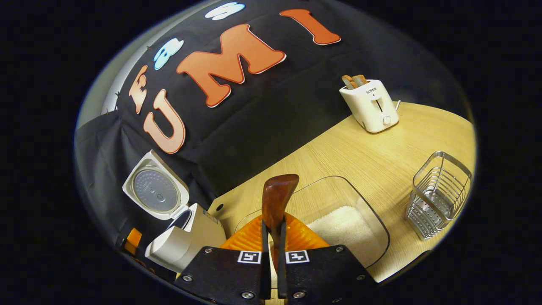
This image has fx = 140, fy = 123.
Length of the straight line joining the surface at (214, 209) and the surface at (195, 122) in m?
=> 0.56
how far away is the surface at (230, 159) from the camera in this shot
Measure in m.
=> 0.62
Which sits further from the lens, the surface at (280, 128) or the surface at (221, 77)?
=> surface at (280, 128)
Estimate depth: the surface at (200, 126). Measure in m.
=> 0.52
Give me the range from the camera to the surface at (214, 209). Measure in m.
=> 0.70
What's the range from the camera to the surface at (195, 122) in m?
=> 0.51
